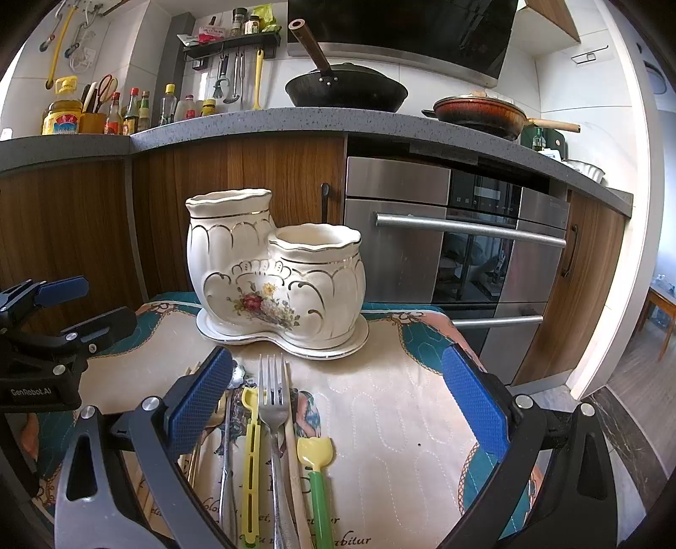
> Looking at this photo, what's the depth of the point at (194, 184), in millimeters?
431 millimeters
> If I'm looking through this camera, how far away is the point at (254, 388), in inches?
7.8 inches
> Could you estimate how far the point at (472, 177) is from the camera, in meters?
0.438 meters
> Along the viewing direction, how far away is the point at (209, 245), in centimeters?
19.8 centimeters
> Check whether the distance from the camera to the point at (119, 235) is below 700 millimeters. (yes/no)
Yes
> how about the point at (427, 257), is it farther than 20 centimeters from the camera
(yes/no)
Yes
